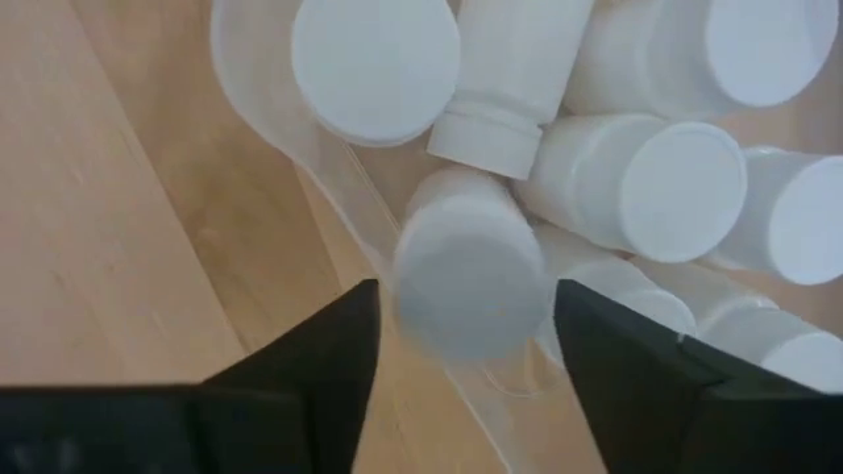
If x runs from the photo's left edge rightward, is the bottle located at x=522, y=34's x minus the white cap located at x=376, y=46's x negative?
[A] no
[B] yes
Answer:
[A]
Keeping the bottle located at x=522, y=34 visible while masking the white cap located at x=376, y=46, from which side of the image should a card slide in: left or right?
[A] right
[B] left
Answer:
[B]
